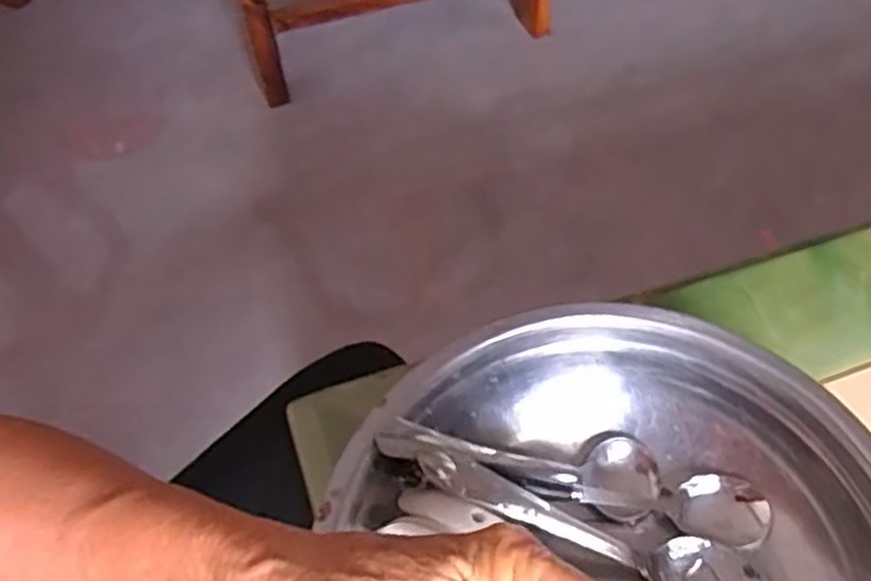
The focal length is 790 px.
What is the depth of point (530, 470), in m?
0.38
